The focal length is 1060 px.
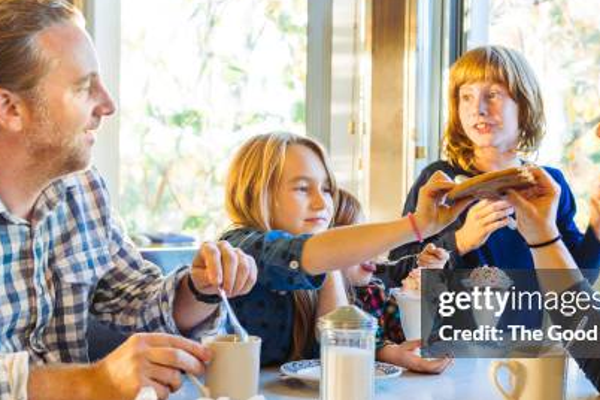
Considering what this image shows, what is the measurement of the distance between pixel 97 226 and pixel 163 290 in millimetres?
163

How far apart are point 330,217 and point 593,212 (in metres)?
0.70

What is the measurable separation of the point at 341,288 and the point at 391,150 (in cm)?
125

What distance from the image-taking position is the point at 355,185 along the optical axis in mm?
3264

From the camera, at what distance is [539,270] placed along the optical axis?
179cm

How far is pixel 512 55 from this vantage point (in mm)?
2717

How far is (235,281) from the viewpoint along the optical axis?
1.68 metres

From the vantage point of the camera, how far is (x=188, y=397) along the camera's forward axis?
5.05 ft

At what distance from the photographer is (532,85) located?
2.73 meters

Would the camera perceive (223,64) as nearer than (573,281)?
No

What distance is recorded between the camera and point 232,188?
6.70 ft

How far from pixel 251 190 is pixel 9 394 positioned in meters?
0.76

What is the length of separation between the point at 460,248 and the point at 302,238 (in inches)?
22.7

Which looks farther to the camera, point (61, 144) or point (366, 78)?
point (366, 78)

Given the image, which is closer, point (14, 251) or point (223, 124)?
point (14, 251)

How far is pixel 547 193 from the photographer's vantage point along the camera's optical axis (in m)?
1.83

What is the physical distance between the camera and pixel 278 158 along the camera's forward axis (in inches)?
80.0

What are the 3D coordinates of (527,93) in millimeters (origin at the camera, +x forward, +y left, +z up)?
(2712, -587, 275)

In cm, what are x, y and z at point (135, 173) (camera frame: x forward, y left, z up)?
(357, 55, 9)

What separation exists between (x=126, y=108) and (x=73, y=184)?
1.76 metres

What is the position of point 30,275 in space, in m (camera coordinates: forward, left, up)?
(1.66, 0.42, -0.12)
